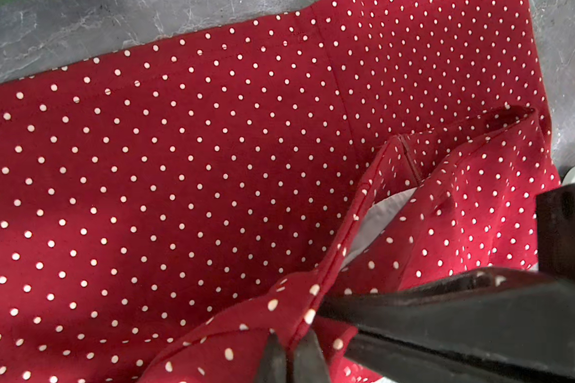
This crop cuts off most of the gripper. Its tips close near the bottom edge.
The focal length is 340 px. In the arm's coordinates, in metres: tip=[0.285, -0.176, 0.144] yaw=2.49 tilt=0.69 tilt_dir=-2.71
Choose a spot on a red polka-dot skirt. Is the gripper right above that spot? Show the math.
Red polka-dot skirt: at (87, 223)
Where the gripper would land: (291, 354)
Offset right in the picture: about -0.075 m
Offset up in the picture: about 0.032 m
Picture right, in the arm's axes = (cos(yaw), sin(yaw)) = (cos(2.49), sin(2.49)) = (-0.795, 0.606)
Picture up, in the arm's axes = (-sin(yaw), cos(yaw)) = (-0.606, -0.795)
Move = offset right * picture right + offset up * picture up = -0.075 * (-0.795, 0.606) + 0.032 * (-0.606, -0.795) = (0.040, -0.071) m
Goal = tip + move = (0.285, -0.176) + (0.040, -0.071) = (0.325, -0.247) m
Distance to move = sqrt(0.040^2 + (-0.071)^2) = 0.081 m
Lined up (within 0.02 m)? 0.081 >= 0.02, so no
